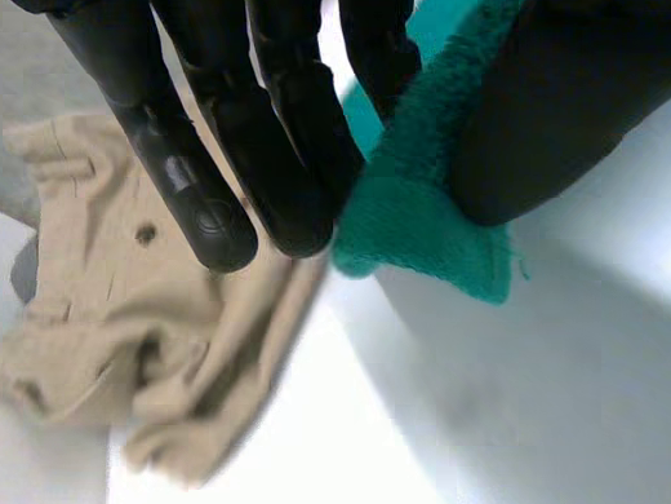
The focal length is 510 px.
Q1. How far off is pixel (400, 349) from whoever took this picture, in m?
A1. 0.237

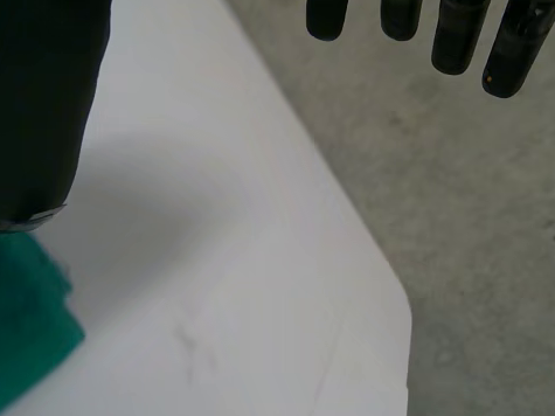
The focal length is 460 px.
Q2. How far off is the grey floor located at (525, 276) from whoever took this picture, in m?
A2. 0.584

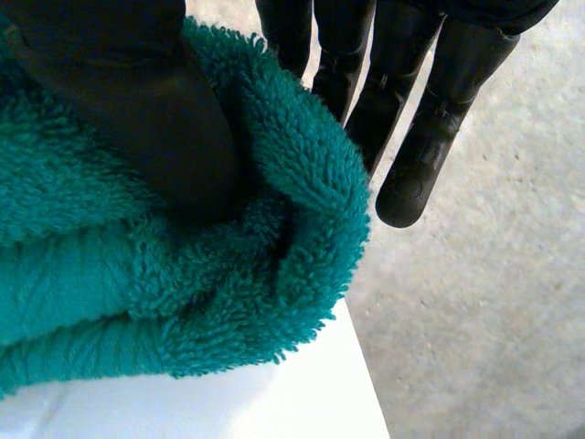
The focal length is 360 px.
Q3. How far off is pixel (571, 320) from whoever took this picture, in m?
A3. 0.665

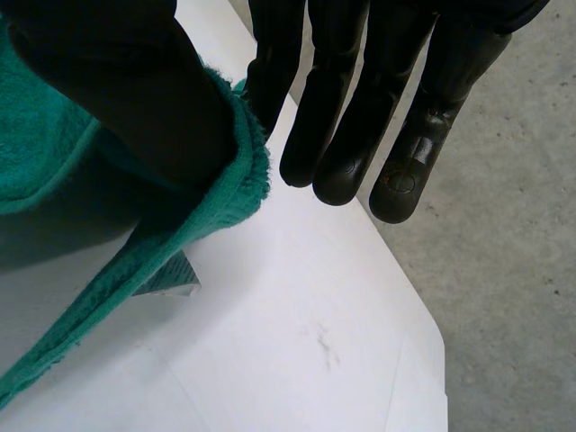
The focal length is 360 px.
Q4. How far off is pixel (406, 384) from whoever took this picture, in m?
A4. 0.450

